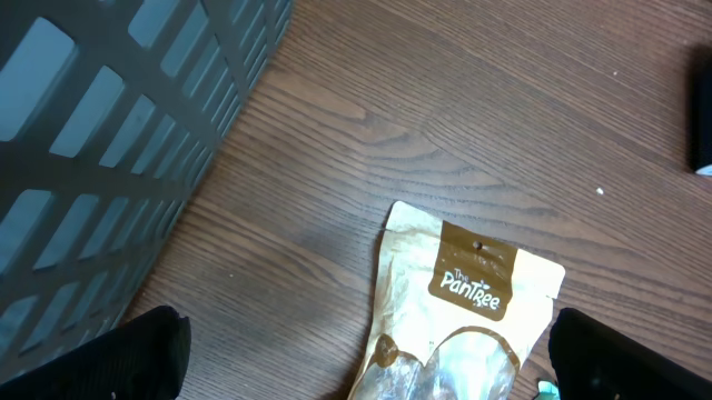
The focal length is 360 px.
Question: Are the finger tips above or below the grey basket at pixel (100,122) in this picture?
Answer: The finger tips appear below the grey basket at pixel (100,122) in the picture.

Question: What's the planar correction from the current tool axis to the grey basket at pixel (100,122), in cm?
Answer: Shift 8.0 centimetres to the left and 4.5 centimetres up.

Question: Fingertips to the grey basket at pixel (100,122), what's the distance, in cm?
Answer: Around 10.0 centimetres, I'd say.

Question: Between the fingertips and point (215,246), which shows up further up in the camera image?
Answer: Point (215,246) is further up in the camera image.

